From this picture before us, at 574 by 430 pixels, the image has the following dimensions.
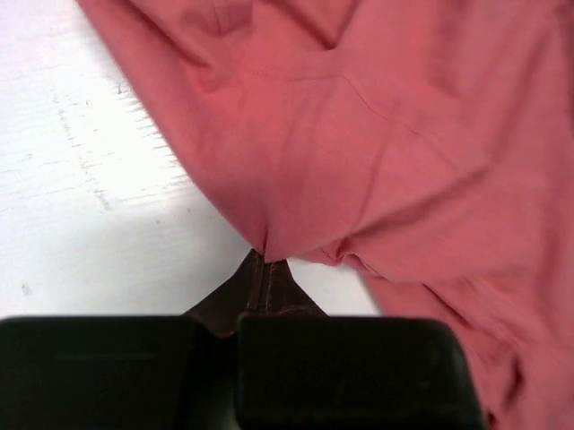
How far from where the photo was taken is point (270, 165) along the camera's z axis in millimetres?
194

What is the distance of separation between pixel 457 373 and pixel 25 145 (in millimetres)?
218

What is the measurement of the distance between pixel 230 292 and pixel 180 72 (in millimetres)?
135

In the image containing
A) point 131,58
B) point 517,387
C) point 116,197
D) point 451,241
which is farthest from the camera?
point 517,387

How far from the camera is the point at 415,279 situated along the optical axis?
21.3cm

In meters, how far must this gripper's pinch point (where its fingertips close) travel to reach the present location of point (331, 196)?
0.064

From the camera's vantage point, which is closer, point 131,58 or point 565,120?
point 131,58

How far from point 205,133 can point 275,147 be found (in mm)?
38

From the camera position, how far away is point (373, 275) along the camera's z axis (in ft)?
0.711

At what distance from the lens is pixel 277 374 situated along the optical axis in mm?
31

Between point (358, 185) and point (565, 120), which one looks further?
point (565, 120)

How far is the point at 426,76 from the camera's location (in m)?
0.210

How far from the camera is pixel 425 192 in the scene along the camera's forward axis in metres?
0.203

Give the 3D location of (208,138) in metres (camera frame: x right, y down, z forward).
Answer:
(-0.038, -0.043, 0.188)

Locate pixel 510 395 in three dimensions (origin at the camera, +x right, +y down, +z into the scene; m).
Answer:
(0.159, 0.122, 0.240)

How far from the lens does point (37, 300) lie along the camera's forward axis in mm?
191

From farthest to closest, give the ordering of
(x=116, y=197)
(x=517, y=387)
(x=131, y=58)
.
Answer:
1. (x=517, y=387)
2. (x=116, y=197)
3. (x=131, y=58)

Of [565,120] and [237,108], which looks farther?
[565,120]

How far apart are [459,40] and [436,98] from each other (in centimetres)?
3.7

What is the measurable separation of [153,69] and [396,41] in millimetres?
136

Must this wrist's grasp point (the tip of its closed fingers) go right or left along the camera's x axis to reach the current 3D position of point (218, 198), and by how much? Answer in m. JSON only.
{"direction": "left", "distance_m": 0.028}

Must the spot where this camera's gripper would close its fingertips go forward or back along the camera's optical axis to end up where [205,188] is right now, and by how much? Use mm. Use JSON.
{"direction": "forward", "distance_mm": 37}

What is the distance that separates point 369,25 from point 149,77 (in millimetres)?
122

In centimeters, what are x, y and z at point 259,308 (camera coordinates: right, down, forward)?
(-0.5, 2.2, 8.5)

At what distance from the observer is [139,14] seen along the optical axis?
0.174m

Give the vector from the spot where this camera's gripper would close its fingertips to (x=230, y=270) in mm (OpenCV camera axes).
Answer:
(-24, 14, 59)

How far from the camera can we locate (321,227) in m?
0.191
